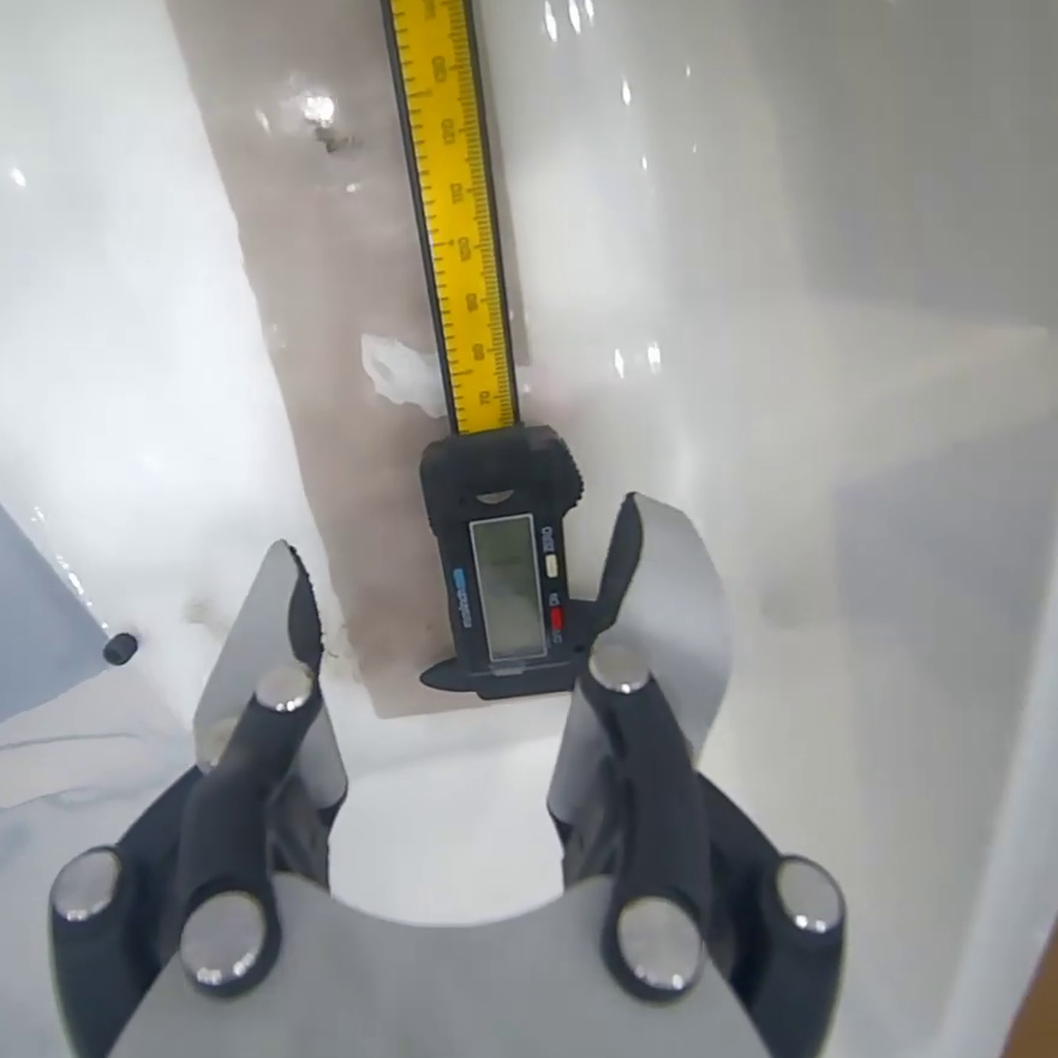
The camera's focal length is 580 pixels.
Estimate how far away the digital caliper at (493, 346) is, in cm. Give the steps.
Real size ≈ 13.0 cm
Edges: (476, 54), (515, 695)
Size in the image = √((515 - 476)² + (695 - 54)²) = 642 px
Distance from the camera = focal length · real size / size in the image = 580 · 13.0 / 642 = 11.7 cm
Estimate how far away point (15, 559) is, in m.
0.156
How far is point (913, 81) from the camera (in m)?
0.102
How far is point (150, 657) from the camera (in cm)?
17.1
